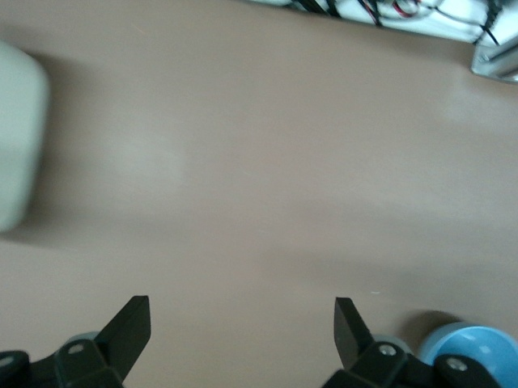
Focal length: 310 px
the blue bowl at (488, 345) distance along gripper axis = 0.252 meters
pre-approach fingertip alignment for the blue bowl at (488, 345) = 0.323 meters to the right and 0.165 meters down
